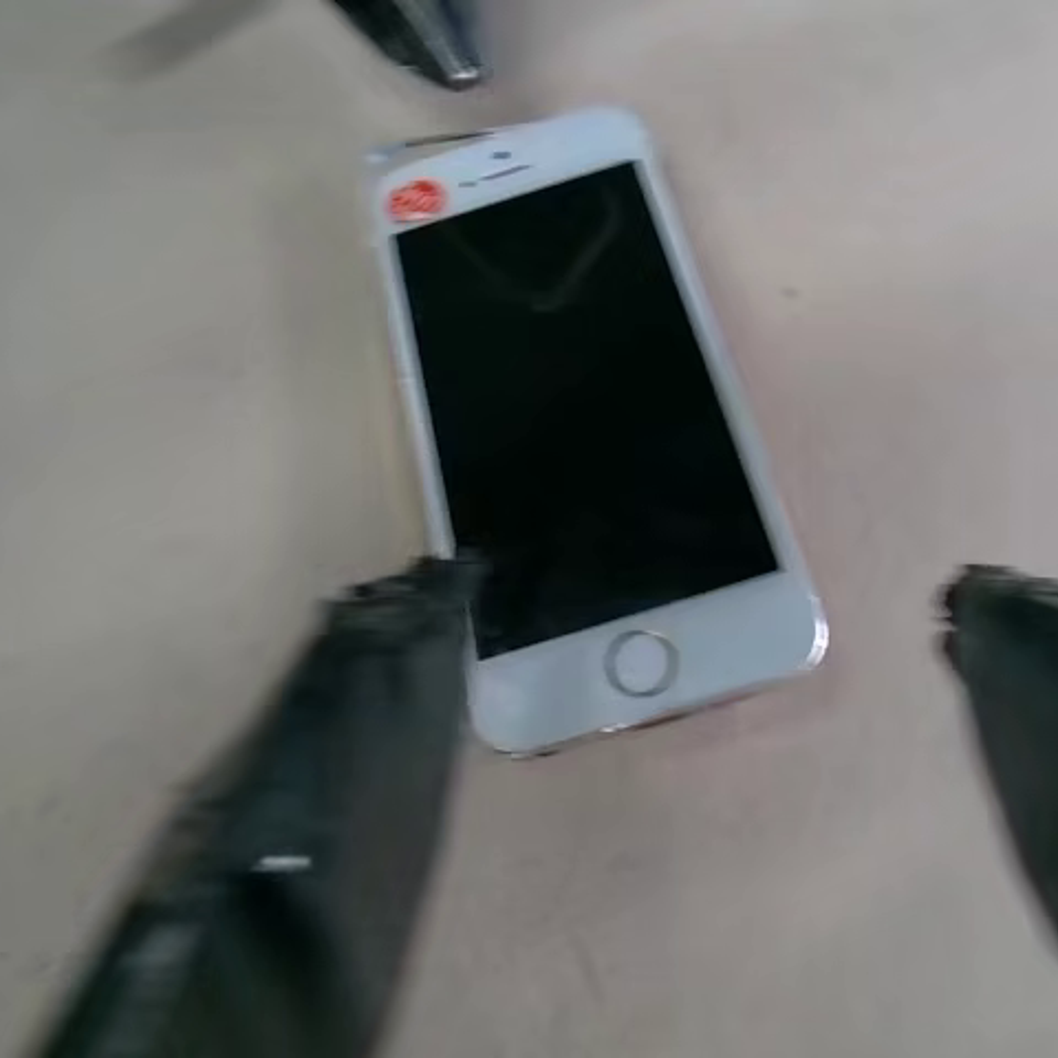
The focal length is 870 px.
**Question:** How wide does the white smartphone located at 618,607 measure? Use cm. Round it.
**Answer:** About 6 centimetres.

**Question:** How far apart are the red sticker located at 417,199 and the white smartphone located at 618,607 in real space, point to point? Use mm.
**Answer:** About 92 millimetres.

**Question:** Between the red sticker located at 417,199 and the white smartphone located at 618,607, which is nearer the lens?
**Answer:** The white smartphone.

